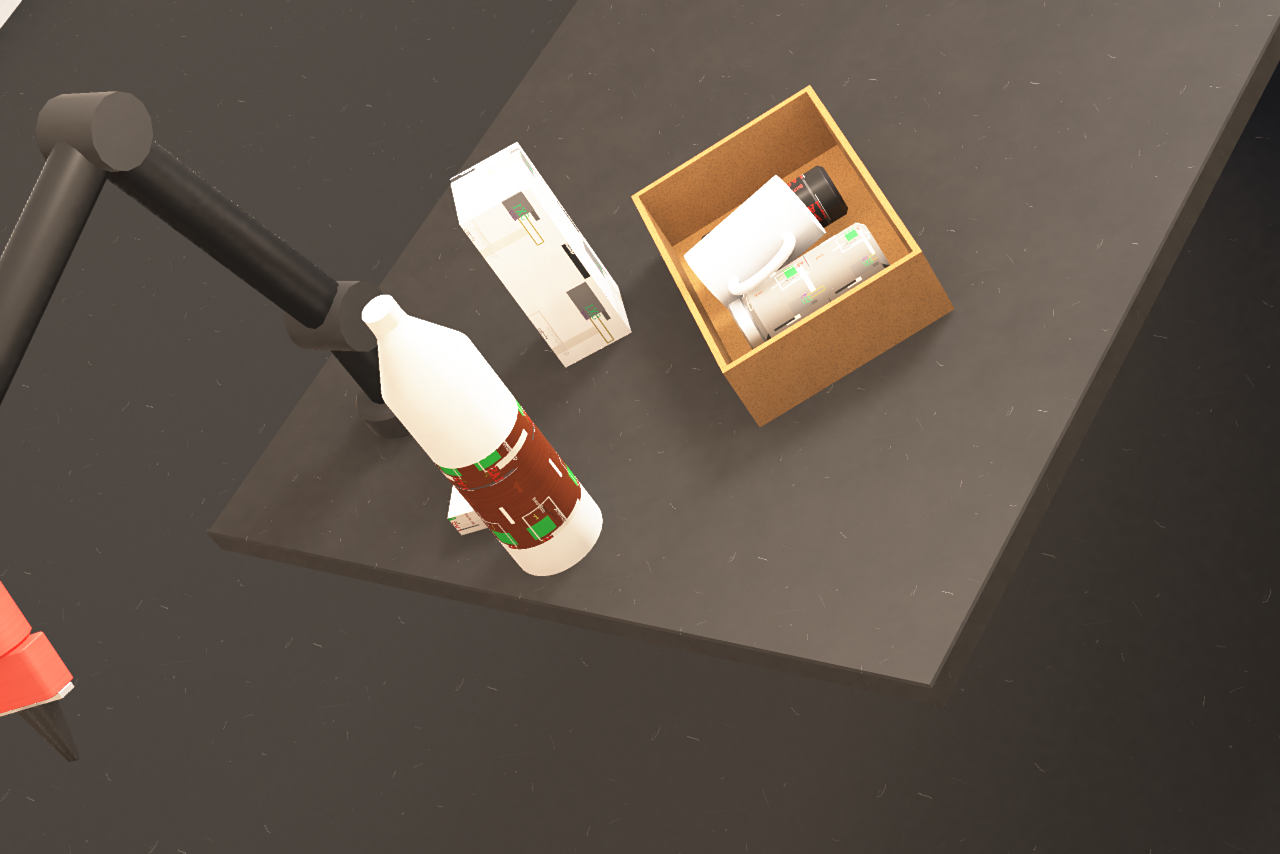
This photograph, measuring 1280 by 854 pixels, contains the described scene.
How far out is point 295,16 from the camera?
15.698 ft

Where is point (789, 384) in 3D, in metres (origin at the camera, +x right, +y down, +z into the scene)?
(0.131, -0.037, 2.180)

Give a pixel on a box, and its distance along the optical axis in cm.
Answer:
(539, 255), 229.4 cm

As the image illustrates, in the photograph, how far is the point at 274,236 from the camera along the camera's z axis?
2.280 meters

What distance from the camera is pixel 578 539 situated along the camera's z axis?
218.8cm

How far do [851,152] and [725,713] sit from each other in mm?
1030

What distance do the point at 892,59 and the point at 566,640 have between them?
1128mm

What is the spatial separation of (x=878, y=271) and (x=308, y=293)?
53.3cm

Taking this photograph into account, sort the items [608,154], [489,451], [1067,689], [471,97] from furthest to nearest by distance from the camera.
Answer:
[471,97] > [1067,689] > [608,154] > [489,451]

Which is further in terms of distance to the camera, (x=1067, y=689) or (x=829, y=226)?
(x=1067, y=689)

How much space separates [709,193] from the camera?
239.8 centimetres

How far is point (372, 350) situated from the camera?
238.1 cm

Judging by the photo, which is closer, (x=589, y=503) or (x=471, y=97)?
(x=589, y=503)

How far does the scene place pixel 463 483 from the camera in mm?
2125

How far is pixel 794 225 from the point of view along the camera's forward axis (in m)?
2.218

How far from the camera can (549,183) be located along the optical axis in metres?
2.597

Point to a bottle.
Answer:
(482,440)

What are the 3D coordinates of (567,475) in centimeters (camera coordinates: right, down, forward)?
(-6.3, 4.2, 217.7)

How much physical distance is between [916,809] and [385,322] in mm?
1115
